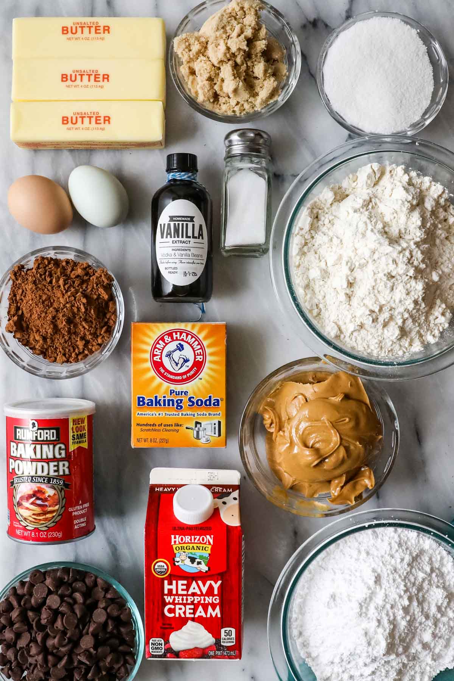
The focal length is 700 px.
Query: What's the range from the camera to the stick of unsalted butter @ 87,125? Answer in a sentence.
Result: It's about 0.558 meters away.
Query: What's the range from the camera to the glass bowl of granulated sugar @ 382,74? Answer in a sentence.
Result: It's about 0.543 meters away.
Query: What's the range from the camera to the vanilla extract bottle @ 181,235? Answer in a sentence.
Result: It's about 0.536 meters away.
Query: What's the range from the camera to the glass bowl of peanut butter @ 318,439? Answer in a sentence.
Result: It's about 0.523 meters away.
